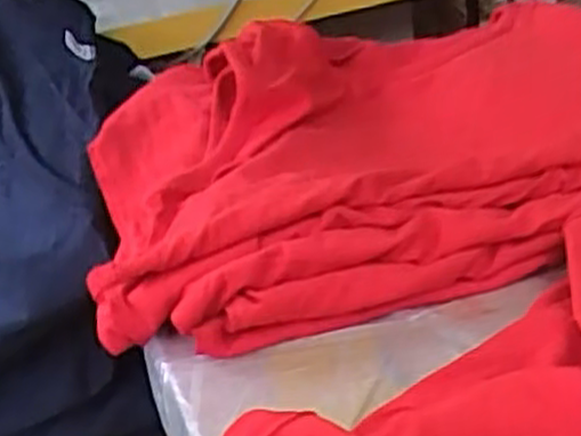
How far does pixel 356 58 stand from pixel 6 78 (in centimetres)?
29.7

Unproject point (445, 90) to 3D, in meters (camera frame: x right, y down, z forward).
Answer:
(0.128, -0.105, 0.722)

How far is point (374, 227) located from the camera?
536 mm

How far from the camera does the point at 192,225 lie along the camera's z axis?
537 millimetres

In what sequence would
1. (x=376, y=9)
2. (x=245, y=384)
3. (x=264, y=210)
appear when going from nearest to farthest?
(x=245, y=384) → (x=264, y=210) → (x=376, y=9)

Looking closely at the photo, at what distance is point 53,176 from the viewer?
682 millimetres

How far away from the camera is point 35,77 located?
0.757 meters

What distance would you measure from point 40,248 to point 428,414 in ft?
1.166

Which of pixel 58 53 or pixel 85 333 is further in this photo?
pixel 58 53

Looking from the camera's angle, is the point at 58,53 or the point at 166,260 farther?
the point at 58,53

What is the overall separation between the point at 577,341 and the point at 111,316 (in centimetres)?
27.3

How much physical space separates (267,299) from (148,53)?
1.502ft

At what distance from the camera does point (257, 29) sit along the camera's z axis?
2.408 feet

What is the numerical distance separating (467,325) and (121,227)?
0.265 metres

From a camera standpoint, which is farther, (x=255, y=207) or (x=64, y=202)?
(x=64, y=202)

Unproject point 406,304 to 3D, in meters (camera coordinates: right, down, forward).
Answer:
(0.070, 0.052, 0.520)

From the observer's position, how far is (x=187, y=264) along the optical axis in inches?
20.86

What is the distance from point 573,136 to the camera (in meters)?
0.580

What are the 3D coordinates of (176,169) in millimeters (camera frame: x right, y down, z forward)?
(-80, -34, 629)

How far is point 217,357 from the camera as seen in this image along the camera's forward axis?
51.0 cm

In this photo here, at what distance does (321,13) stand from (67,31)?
250 mm

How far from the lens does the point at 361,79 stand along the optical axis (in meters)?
0.753

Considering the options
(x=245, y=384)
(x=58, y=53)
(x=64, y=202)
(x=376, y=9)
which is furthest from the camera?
(x=376, y=9)
